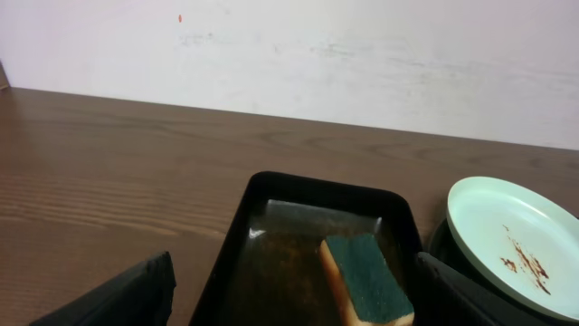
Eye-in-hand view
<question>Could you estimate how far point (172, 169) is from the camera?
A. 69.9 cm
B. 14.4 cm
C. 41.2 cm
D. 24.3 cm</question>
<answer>C</answer>
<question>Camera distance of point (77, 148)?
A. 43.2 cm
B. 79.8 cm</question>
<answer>A</answer>
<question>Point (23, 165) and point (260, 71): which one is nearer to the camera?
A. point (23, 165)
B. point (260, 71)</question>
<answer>A</answer>
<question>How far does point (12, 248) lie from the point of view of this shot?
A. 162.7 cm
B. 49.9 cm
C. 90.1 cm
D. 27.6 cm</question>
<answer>D</answer>
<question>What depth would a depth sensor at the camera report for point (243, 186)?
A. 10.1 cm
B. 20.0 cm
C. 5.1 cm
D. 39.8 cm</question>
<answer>D</answer>
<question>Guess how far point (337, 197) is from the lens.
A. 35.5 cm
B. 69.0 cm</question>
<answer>A</answer>
